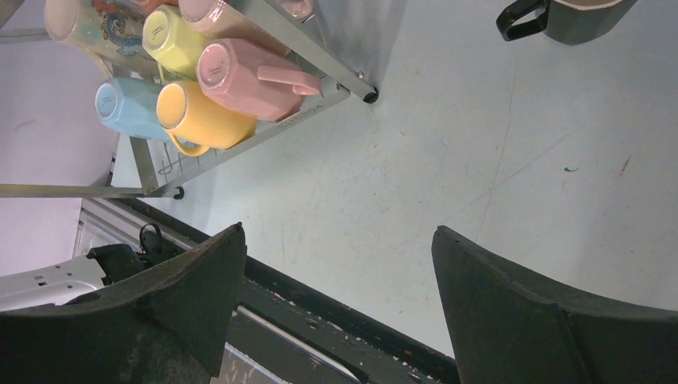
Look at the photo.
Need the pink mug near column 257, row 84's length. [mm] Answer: I make the pink mug near column 257, row 84 about 123 mm.
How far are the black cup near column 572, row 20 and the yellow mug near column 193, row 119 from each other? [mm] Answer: Just about 384 mm.
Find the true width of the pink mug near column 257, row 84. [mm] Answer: Best guess: 73 mm.
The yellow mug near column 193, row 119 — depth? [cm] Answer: Looks like 39.3 cm.
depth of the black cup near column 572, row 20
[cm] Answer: About 28.6 cm from the camera.
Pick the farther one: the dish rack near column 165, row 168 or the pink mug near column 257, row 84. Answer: Farther: the dish rack
